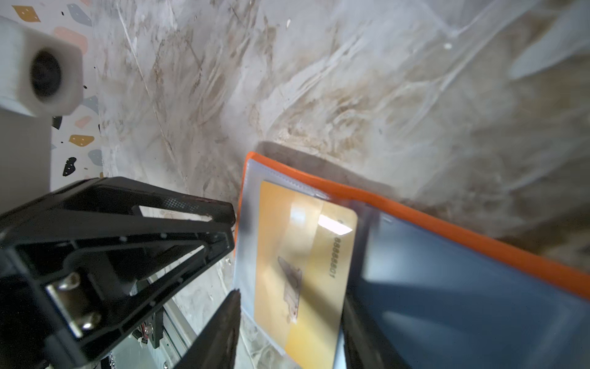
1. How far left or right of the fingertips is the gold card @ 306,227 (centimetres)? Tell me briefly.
I'd say 0.8 centimeters to the right.
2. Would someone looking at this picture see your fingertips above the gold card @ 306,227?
No.
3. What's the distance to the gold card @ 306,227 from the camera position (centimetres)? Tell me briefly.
About 9.6 centimeters from the camera.
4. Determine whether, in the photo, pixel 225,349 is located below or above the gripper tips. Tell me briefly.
In the photo, pixel 225,349 is below the gripper tips.
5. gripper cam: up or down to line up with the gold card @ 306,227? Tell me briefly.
Move the hand up.
